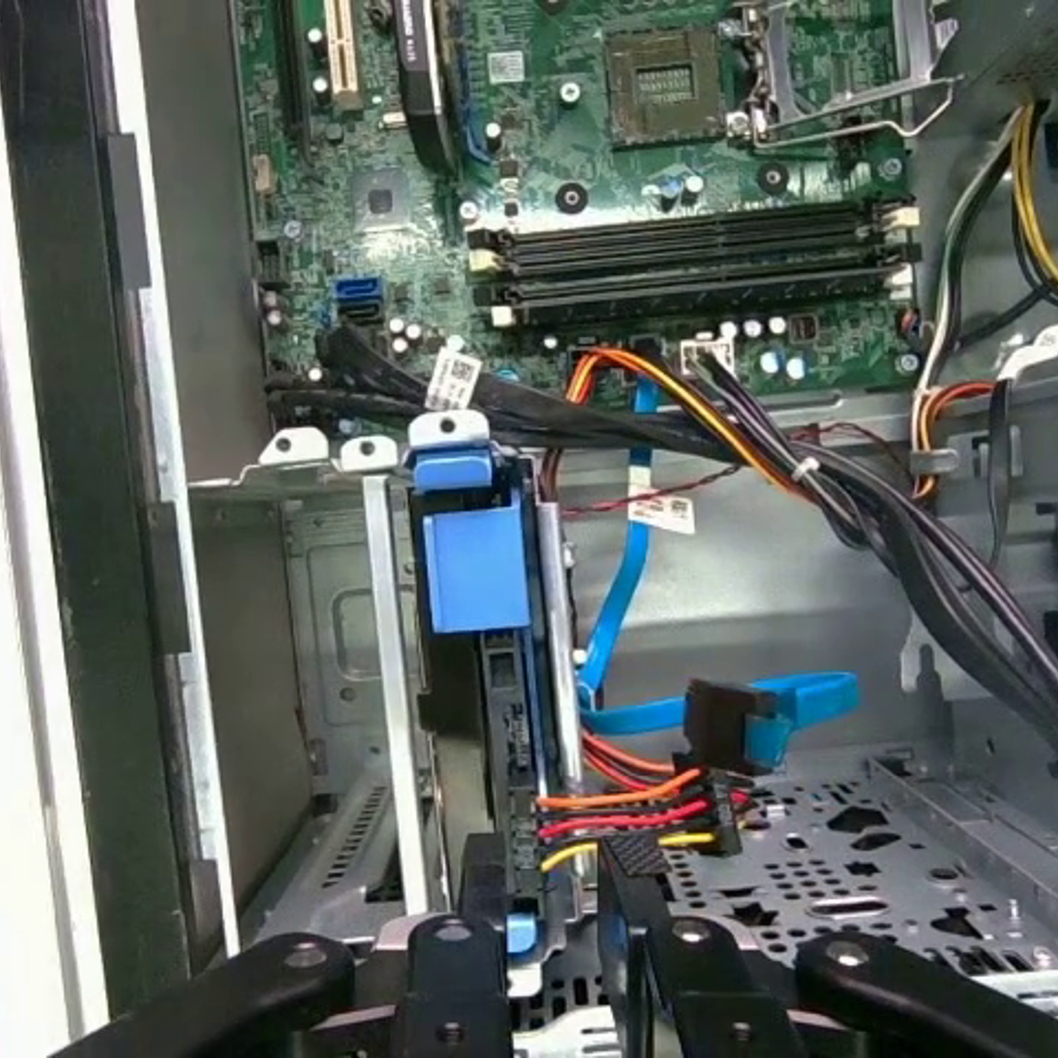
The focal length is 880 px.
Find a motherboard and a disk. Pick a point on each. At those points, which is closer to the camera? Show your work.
Motherboard: at (682, 133), depth ~ 32.3 cm
Disk: at (501, 726), depth ~ 19.8 cm
Depths: 19.8 < 32.3
Answer: disk
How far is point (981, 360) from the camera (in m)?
0.330
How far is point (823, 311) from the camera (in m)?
0.325
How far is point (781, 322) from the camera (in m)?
0.316
